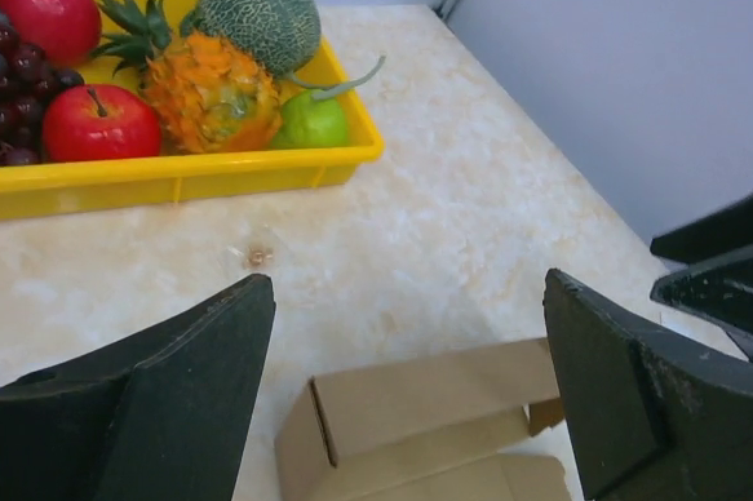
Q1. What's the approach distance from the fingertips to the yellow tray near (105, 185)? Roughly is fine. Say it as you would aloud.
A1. one hundred sixty-two millimetres

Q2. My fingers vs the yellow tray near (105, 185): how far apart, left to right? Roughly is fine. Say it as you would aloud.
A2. left by two hundred thirteen millimetres

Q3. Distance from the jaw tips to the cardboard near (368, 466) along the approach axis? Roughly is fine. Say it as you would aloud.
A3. fourteen millimetres

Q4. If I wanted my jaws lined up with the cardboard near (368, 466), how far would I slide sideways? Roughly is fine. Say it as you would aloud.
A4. left by twenty-six millimetres

